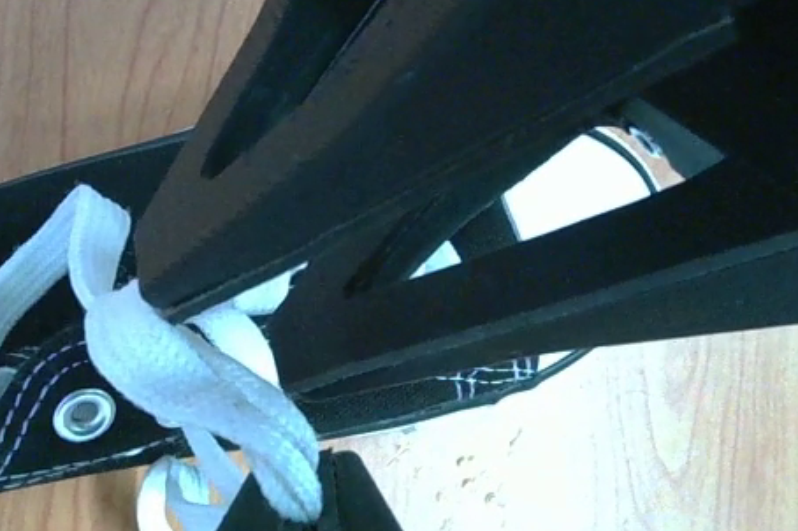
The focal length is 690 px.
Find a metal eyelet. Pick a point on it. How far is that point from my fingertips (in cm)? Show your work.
Where the fingertips would meet: at (311, 492), depth ~ 9.5 cm
Metal eyelet: at (79, 419), depth ~ 12.8 cm
Ahead = object depth - fingertip depth = 12.8 - 9.5 = 3.3 cm
Right of the fingertips ~ -4.3 cm
Down from the fingertips ~ -0.2 cm
Distance = sqrt(ahead**2 + right**2 + down**2) = sqrt(3.3**2 + (-4.3)**2 + (-0.2)**2) = 5.4 cm
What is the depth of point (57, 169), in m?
0.157
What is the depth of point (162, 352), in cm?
8.3
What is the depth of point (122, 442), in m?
0.131
